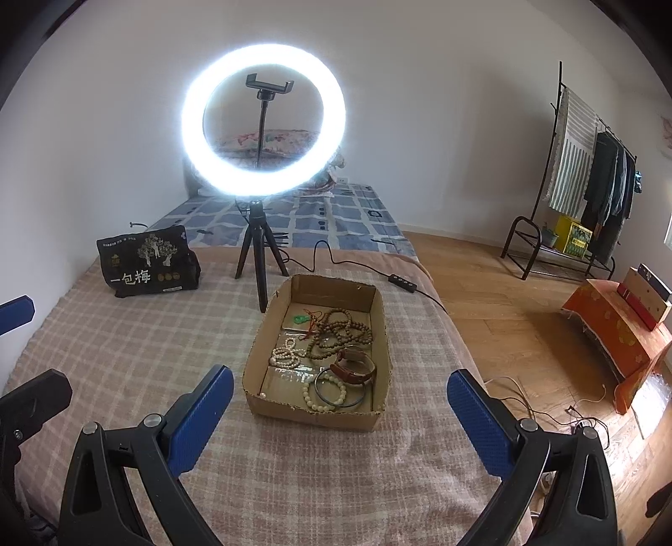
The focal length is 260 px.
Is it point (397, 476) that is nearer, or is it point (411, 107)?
point (397, 476)

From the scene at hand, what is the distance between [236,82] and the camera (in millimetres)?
1138

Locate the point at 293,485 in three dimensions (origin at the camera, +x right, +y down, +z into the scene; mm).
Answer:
(-52, 223, 232)

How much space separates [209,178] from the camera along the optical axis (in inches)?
14.38

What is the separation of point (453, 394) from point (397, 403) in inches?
10.75

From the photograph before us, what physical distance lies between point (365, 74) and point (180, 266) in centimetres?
158.5

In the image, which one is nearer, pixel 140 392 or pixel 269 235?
pixel 140 392

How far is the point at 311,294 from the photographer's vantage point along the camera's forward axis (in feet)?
1.62

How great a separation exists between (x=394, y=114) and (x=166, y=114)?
1.33 metres

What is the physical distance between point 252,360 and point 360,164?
160.0cm

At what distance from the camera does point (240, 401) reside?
315mm

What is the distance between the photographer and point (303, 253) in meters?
0.68

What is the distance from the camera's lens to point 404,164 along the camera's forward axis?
1.58m

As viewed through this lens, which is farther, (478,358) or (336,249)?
(478,358)

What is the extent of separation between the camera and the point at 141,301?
0.45m

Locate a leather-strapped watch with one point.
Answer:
[353, 370]

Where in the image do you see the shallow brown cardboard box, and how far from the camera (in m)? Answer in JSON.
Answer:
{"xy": [269, 403], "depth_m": 0.261}

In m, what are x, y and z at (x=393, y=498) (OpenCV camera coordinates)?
(0.064, 0.238, 0.223)

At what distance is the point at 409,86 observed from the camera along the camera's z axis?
4.044ft

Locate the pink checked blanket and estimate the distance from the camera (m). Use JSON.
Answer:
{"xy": [125, 344], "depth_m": 0.349}
